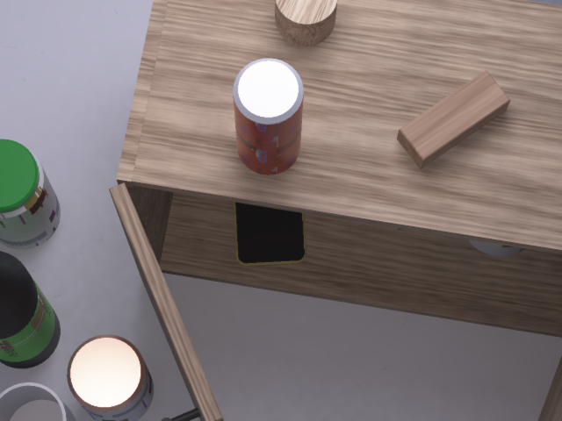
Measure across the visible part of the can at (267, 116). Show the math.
True size ≈ 5.1 cm
Edges: (234, 116), (301, 116)
Size in pixels = 301 - 234 = 67 px
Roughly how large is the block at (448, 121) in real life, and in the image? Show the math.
True size ≈ 9.4 cm
Edges: (406, 151), (499, 87)
Size in pixels = sqrt((499 - 406)^2 + (151 - 87)^2) = 113 px
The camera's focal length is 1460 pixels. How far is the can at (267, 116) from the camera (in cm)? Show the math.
Depth = focal length * true size / size in pixels = 1460 * 5.1 / 67 = 111.1 cm
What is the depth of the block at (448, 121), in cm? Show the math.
Depth = focal length * true size / size in pixels = 1460 * 9.4 / 113 = 121.5 cm
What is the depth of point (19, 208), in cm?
140.2
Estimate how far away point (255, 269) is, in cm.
150.4
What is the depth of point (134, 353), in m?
1.380
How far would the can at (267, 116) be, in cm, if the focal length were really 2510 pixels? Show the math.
Depth = focal length * true size / size in pixels = 2510 * 5.1 / 67 = 191.1 cm
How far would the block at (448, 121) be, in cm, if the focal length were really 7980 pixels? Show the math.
Depth = focal length * true size / size in pixels = 7980 * 9.4 / 113 = 663.8 cm
